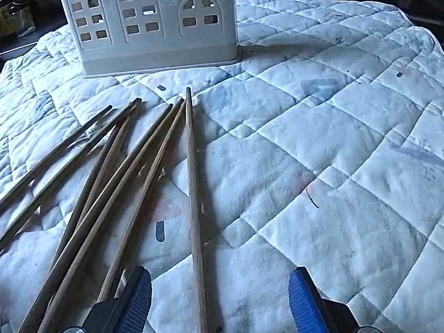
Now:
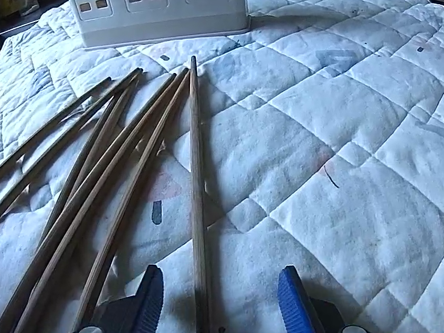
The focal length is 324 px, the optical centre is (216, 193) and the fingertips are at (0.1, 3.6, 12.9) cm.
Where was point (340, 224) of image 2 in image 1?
[319, 239]
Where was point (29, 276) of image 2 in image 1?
[46, 288]
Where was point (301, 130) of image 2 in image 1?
[286, 157]
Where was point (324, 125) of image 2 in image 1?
[306, 152]
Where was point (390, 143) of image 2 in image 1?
[366, 166]
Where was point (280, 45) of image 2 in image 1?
[268, 76]
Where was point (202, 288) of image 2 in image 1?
[202, 295]
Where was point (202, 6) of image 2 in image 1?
[195, 38]
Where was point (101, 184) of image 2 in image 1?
[109, 206]
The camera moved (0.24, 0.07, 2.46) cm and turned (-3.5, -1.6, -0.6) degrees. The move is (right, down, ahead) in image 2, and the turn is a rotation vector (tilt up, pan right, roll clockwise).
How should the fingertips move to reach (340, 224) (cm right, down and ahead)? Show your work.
In image 1: (319, 239)
Lens distortion: too large to triangulate
Depth: about 14.3 cm
Right of the camera: about 5.8 cm
Down from the camera: about 1.5 cm
From the fingertips = (right, down, depth) - fingertips = (5.8, 1.5, 14.3) - (0.1, 3.6, 12.9) = (5.7, -2.1, 1.4) cm
If I closed now, would that point be between the fingertips? no
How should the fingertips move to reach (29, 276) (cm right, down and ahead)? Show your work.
In image 1: (46, 288)
Lens distortion: too large to triangulate
Depth: about 13.4 cm
Right of the camera: about -9.1 cm
Down from the camera: about 4.0 cm
From the fingertips = (right, down, depth) - fingertips = (-9.1, 4.0, 13.4) - (0.1, 3.6, 12.9) = (-9.2, 0.4, 0.5) cm
If I closed now, would that point be between the fingertips? no
